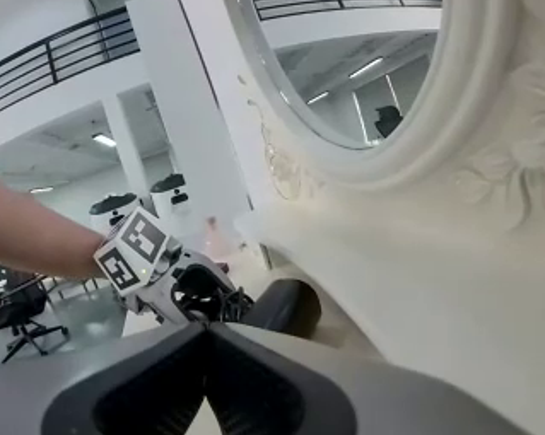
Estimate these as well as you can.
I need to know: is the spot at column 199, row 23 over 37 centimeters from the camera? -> yes
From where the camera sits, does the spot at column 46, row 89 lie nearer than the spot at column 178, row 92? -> no
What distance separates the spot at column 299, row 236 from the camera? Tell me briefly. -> The depth is 41.3 centimeters.
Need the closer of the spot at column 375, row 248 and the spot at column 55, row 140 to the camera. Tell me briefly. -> The spot at column 375, row 248 is in front.
